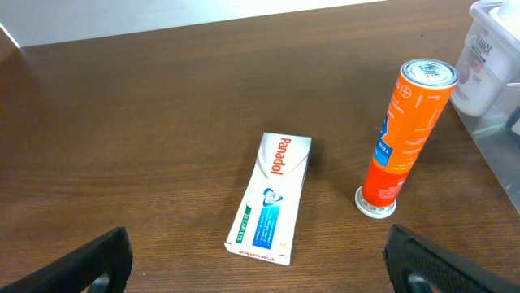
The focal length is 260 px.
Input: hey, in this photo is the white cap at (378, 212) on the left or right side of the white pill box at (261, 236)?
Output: Right.
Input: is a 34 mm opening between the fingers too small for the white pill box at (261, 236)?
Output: Yep.
